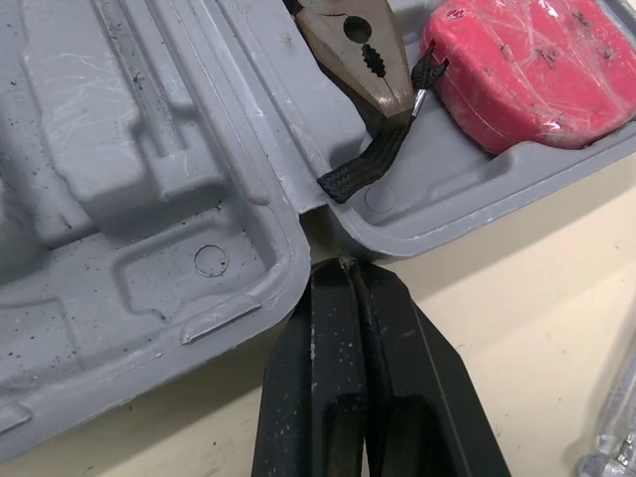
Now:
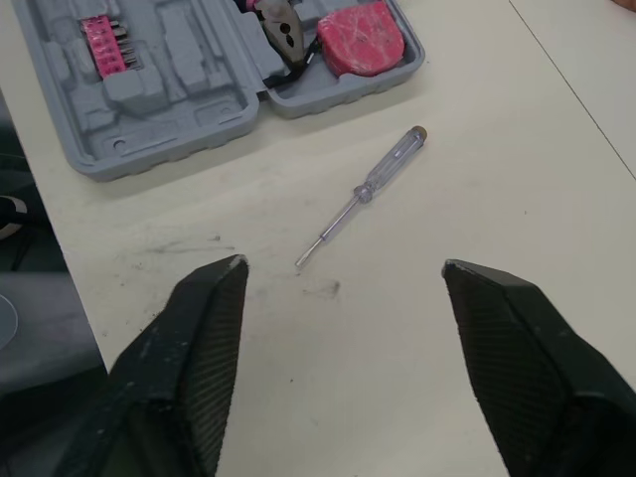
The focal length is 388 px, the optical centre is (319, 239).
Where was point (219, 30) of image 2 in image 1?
[184, 34]
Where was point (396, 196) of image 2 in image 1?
out of view
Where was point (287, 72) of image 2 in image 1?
[366, 141]
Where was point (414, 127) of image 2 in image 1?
out of view
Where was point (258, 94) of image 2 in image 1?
[302, 215]
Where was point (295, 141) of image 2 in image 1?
hidden
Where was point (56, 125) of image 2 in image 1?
out of view
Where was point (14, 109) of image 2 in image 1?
out of view
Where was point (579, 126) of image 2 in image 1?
out of view
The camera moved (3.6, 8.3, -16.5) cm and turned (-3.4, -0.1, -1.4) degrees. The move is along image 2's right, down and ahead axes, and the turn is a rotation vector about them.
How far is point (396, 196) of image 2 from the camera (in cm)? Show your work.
In image 1: out of view, so can't triangulate
Depth by eye: about 26.5 cm
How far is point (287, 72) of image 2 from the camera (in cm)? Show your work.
In image 1: (366, 141)
Lens distortion: small
Corrected for the turn = (366, 141) rotated by (3.4, 0.1, 1.4) degrees = (370, 117)
Parallax in x = 370 - 287 = 83 px
Pixels from centre = 370 - 319 = 51 px
Depth = (focal length * move right - pixels from centre * move ahead) / parallax = (388 * 3.6 - 51 * (-16.5)) / 83 = (1396.8 - (-841.5)) / 83 = 2238.3 / 83 = 27.0 cm
